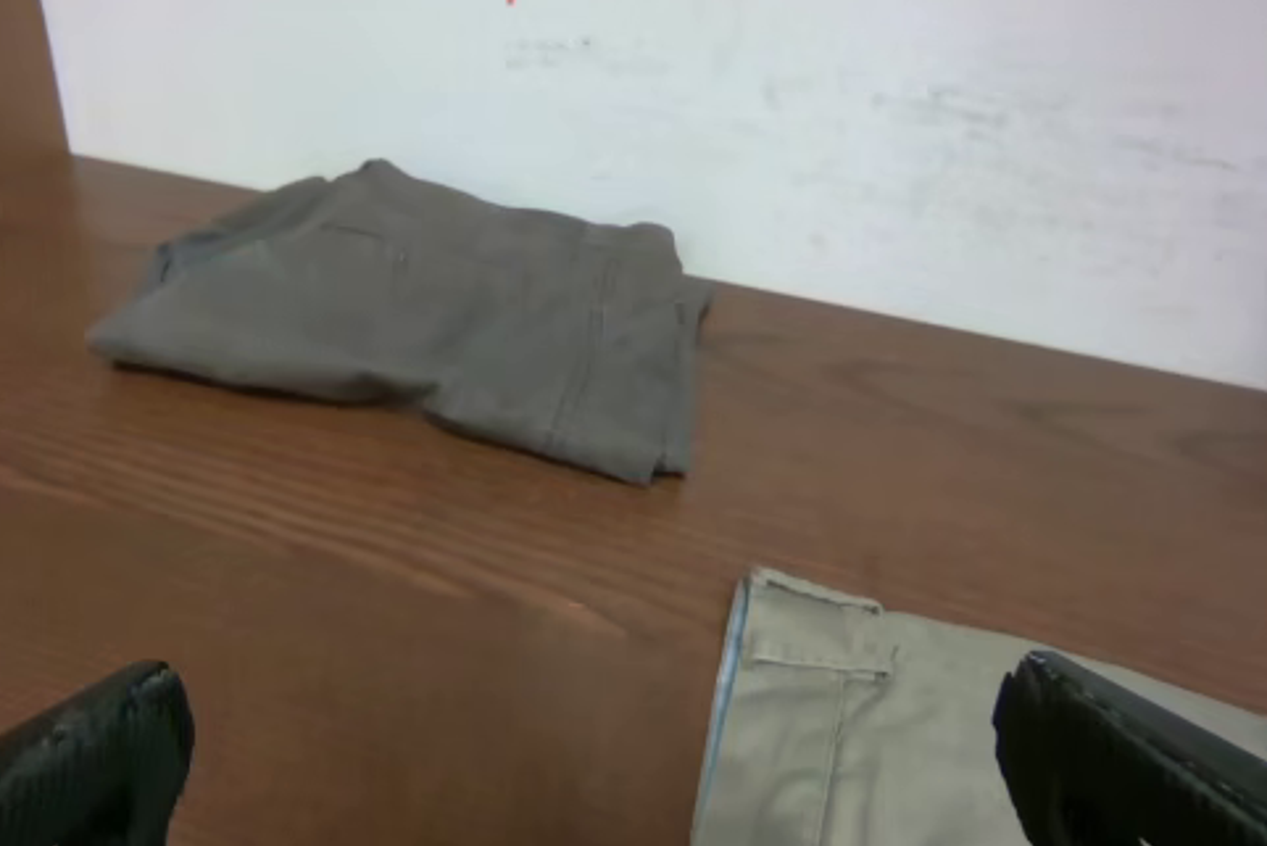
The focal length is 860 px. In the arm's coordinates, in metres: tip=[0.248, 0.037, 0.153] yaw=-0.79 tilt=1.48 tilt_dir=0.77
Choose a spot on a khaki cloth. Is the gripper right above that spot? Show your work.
Khaki cloth: at (849, 770)
Going straight down, the gripper lands: below the image
Error right in the image ≈ 0.101 m
Error up in the image ≈ 0.100 m
Image right, in the arm's axes = (cos(yaw), sin(yaw)) = (cos(-0.79), sin(-0.79)) = (0.704, -0.710)
Image up, in the arm's axes = (-sin(yaw), cos(yaw)) = (0.710, 0.704)
Move = error right × image right + error up × image up = 0.101 × (0.704, -0.710) + 0.100 × (0.710, 0.704) = (0.142, -0.001) m
Goal = tip + move = (0.248, 0.037) + (0.142, -0.001) = (0.390, 0.036) m
Distance to move = √(0.142² + (-0.001)²) = 0.142 m
Lined up (within 0.02 m)? 0.142 ≥ 0.02, so no
